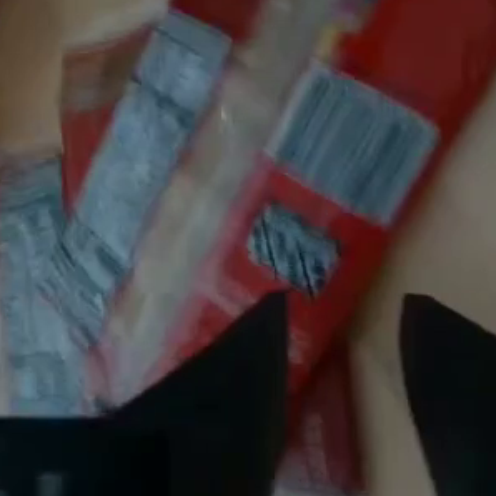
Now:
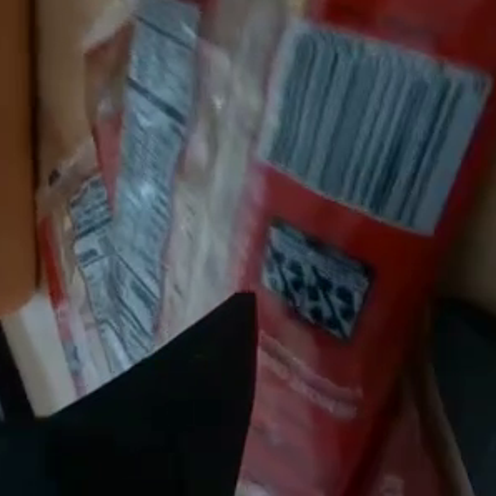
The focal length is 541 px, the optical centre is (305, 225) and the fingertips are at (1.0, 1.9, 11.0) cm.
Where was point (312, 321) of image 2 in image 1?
[287, 280]
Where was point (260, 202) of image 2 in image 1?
[259, 189]
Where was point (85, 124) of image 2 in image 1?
[52, 110]
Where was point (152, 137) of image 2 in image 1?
[153, 128]
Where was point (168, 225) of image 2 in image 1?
[157, 201]
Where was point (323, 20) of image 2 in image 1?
[339, 70]
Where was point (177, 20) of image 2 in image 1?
[203, 41]
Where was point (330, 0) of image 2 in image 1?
[347, 59]
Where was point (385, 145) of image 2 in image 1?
[364, 162]
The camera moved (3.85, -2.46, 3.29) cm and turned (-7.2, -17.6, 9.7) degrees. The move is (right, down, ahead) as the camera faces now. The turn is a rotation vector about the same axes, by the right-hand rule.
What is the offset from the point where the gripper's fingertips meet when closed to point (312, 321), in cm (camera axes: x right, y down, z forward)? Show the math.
Match in image 1: (287, 280)
Lens distortion: small
With the camera's turn undone = (287, 280) rotated by (7.2, 17.6, -9.7) degrees = (460, 200)
Shift in x = 460 - 312 = 148 px
Pixels from centre = 460 - 305 = 155 px
Depth = (focal length × move right - pixels from centre × move ahead) / shift = (541 × 3.85 - 155 × 3.29) / 148 = (2082.85 - 509.95) / 148 = 1572.9 / 148 = 10.6 cm
Right of the camera = (x - centre x) × depth / focal length = (312 - 305) × 10.6 / 541 = 0.1 cm
Down from the camera = (y - centre y) × depth / focal length = (321 - 225) × 10.6 / 541 = 1.9 cm
Offset = (right, down, depth) - fingertips = (0.1, 1.9, 10.6) - (1.0, 1.9, 11.0) = (-0.9, 0.0, -0.4) cm
If I closed now, would that point be between the fingertips? yes
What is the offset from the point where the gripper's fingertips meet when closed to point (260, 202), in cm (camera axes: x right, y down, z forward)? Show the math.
Match in image 1: (259, 189)
Lens distortion: small
With the camera's turn undone = (259, 189) rotated by (7.2, 17.6, -9.7) degrees = (416, 112)
Shift in x = 416 - 260 = 156 px
Pixels from centre = 416 - 305 = 111 px
Depth = (focal length × move right - pixels from centre × move ahead) / shift = (541 × 3.85 - 111 × 3.29) / 156 = (2082.85 - 365.19) / 156 = 1717.66 / 156 = 11.0 cm
Right of the camera = (x - centre x) × depth / focal length = (260 - 305) × 11.0 / 541 = -0.9 cm
Down from the camera = (y - centre y) × depth / focal length = (202 - 225) × 11.0 / 541 = -0.5 cm
Offset = (right, down, depth) - fingertips = (-0.9, -0.5, 11.0) - (1.0, 1.9, 11.0) = (-1.9, -2.4, 0.0) cm
If I closed now, would that point be between the fingertips? no
